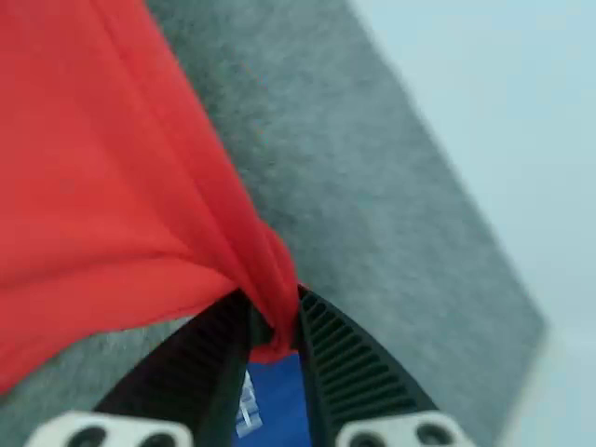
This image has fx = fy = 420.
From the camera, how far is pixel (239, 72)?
13.4 inches.

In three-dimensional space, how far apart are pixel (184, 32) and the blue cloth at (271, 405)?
11.3 inches.

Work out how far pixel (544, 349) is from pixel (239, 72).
20.5 inches.

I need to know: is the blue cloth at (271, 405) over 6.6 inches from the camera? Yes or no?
Yes.

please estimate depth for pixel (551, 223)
18.0 inches.

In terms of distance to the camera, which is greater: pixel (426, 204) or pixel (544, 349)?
Pixel (544, 349).

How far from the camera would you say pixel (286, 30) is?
14.5 inches.

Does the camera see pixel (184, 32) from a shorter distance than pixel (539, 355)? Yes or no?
Yes.

